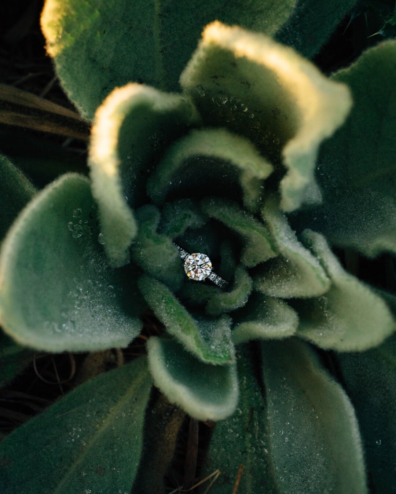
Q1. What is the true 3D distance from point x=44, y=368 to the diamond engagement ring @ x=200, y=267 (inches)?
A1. 2.7

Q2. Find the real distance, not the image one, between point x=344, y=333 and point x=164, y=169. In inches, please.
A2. 2.1

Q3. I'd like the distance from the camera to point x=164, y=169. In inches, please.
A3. 6.3

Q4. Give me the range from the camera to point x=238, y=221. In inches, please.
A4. 6.4

